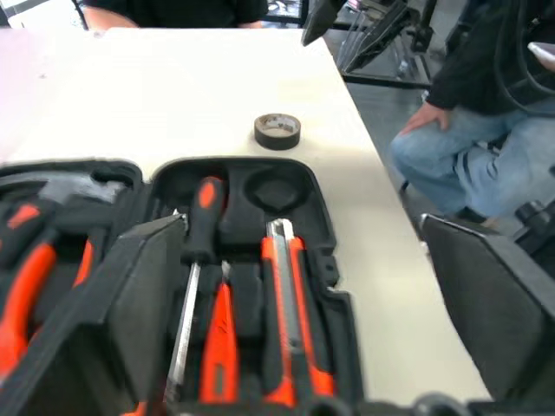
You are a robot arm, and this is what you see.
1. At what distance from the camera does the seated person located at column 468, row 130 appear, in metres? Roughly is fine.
0.96 metres from the camera.
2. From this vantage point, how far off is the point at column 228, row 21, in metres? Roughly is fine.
The point at column 228, row 21 sits about 0.87 metres away.
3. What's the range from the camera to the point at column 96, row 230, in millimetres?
Approximately 253 millimetres.
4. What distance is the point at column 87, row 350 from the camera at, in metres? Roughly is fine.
Its depth is about 0.06 metres.
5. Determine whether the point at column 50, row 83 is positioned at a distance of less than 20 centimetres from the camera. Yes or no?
No.
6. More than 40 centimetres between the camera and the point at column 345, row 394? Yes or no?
No.
